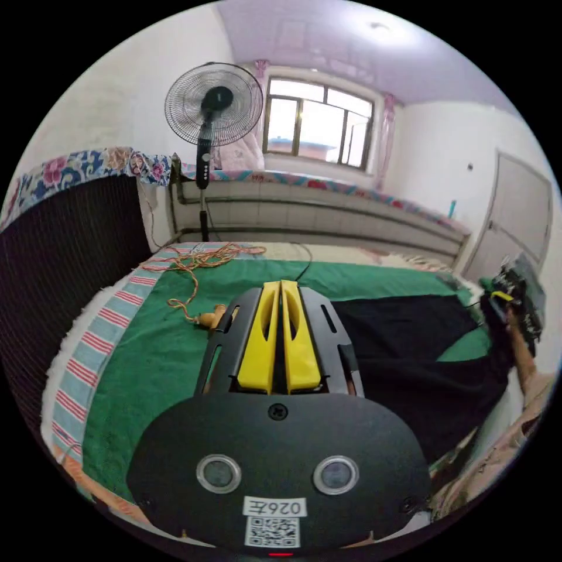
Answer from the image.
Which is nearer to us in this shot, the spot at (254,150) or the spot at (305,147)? The spot at (254,150)
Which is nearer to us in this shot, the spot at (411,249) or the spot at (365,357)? The spot at (365,357)
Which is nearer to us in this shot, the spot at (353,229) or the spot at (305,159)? The spot at (353,229)
